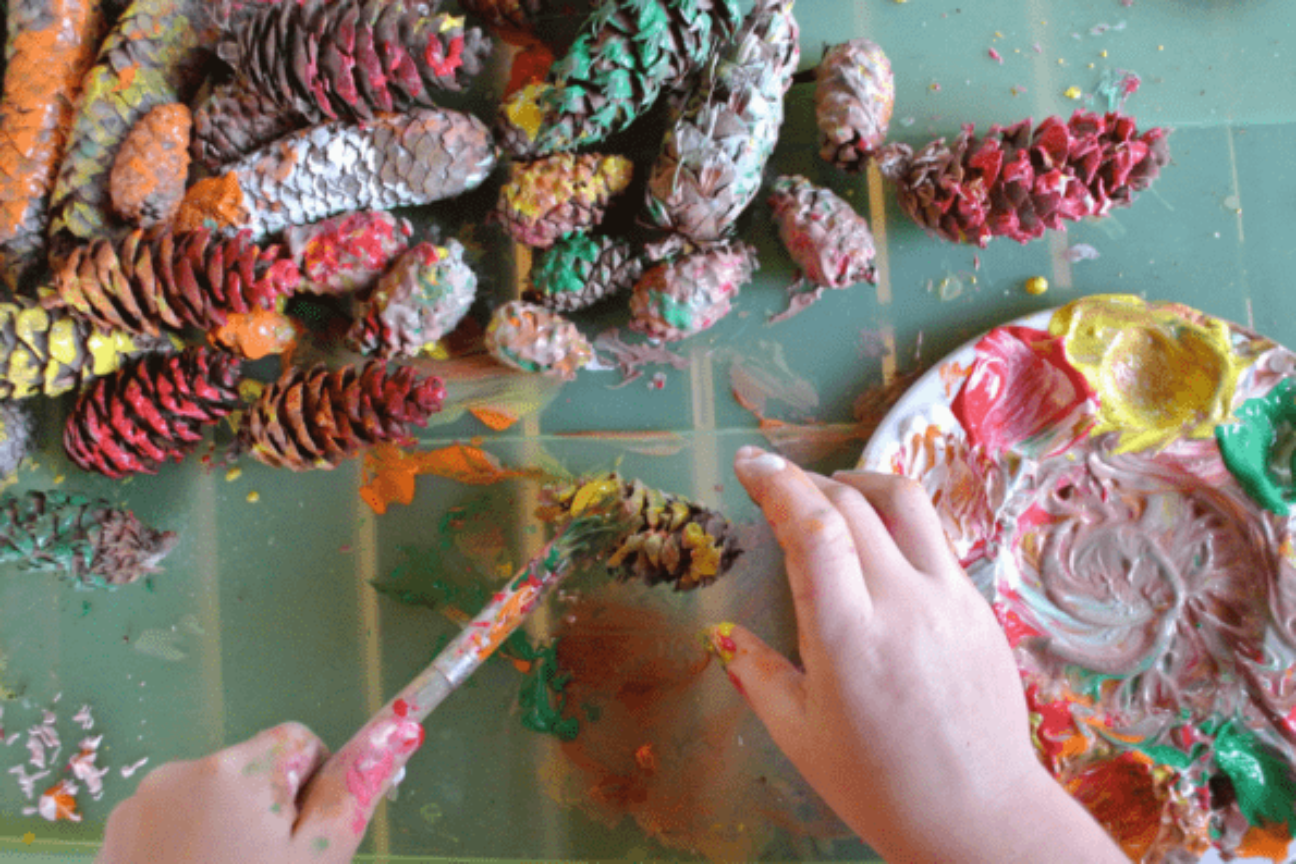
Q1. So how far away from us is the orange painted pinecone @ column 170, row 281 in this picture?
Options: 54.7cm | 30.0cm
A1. 30.0cm

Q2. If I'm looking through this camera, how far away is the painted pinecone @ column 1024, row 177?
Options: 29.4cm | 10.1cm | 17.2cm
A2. 29.4cm

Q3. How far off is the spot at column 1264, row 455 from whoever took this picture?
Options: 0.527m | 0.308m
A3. 0.308m

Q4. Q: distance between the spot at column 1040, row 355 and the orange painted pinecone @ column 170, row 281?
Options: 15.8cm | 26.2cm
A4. 26.2cm

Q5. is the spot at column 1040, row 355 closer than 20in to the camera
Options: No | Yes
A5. Yes

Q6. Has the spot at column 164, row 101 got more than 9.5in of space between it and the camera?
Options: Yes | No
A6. Yes

